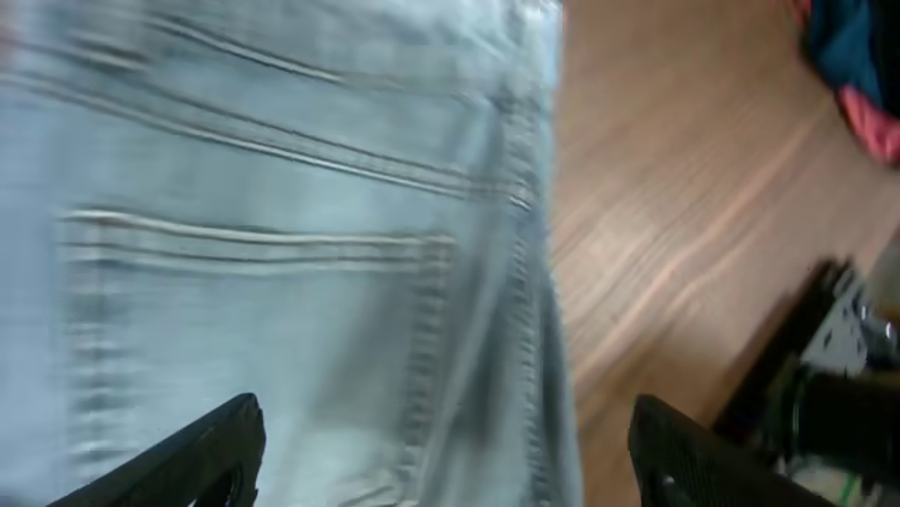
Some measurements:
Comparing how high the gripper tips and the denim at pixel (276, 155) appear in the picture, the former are lower.
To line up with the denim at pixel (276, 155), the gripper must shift left.
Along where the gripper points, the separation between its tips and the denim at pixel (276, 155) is 12.7 cm.
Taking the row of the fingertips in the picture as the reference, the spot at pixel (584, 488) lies below it.
